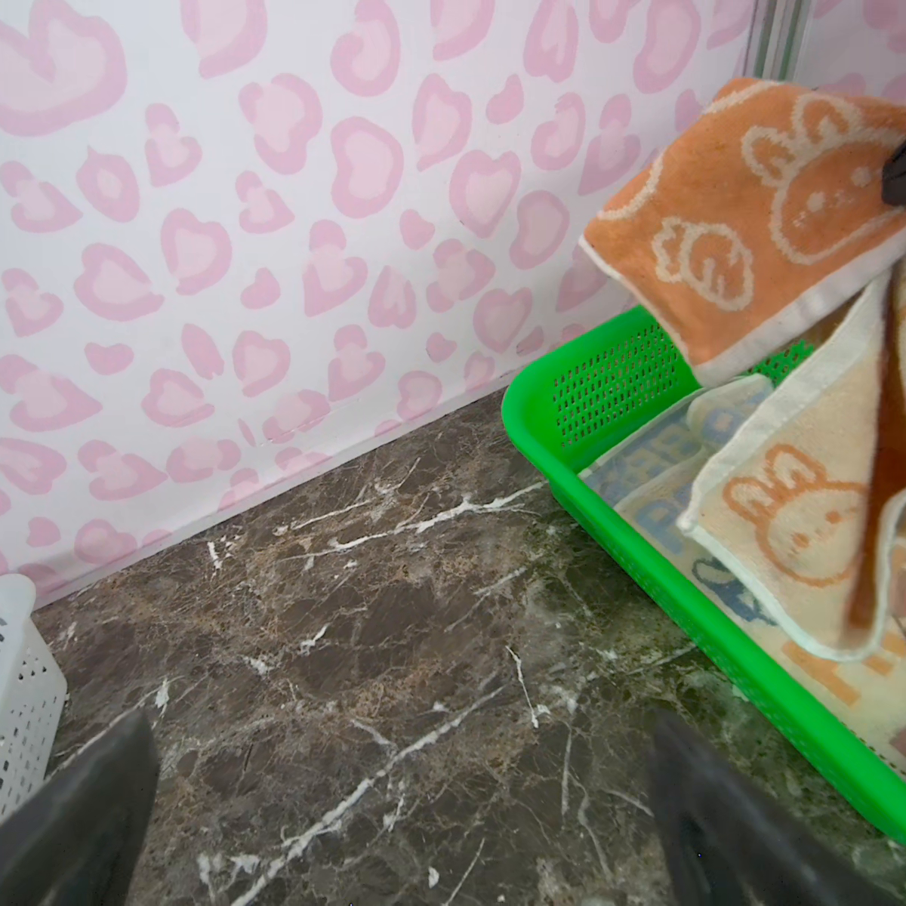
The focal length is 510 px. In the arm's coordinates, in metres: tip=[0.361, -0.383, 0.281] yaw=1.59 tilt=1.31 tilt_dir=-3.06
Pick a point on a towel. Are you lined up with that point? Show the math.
Towel: pixel (860, 507)
Where the gripper would land if it went straight down: below the picture
Offset right in the picture ≈ 0.198 m
Offset up in the picture ≈ 0.121 m
Picture right, in the arm's axes = (cos(yaw), sin(yaw)) = (cos(1.59), sin(1.59)) = (-0.019, 1.000)
Picture up, in the arm's axes = (-sin(yaw), cos(yaw)) = (-1.000, -0.019)
Move = offset right * picture right + offset up * picture up = 0.198 * (-0.019, 1.000) + 0.121 * (-1.000, -0.019) = (-0.125, 0.196) m
Target = tip + move = (0.361, -0.383) + (-0.125, 0.196) = (0.236, -0.187) m
Length of the move = sqrt((-0.125)^2 + 0.196^2) = 0.232 m
Lined up (within 0.02 m)? 0.232 >= 0.02, so no
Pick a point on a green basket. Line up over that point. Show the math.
Green basket: pixel (593, 391)
Where the gripper would land if it went straight down: below the picture
Offset right in the picture ≈ 0.139 m
Offset up in the picture ≈ 0.329 m
Picture right, in the arm's axes = (cos(yaw), sin(yaw)) = (cos(1.59), sin(1.59)) = (-0.019, 1.000)
Picture up, in the arm's axes = (-sin(yaw), cos(yaw)) = (-1.000, -0.019)
Move = offset right * picture right + offset up * picture up = 0.139 * (-0.019, 1.000) + 0.329 * (-1.000, -0.019) = (-0.332, 0.133) m
Target = tip + move = (0.361, -0.383) + (-0.332, 0.133) = (0.029, -0.250) m
Length of the move = sqrt((-0.332)^2 + 0.133^2) = 0.358 m
Lined up before moving (within 0.02 m)? 0.358 >= 0.02, so no
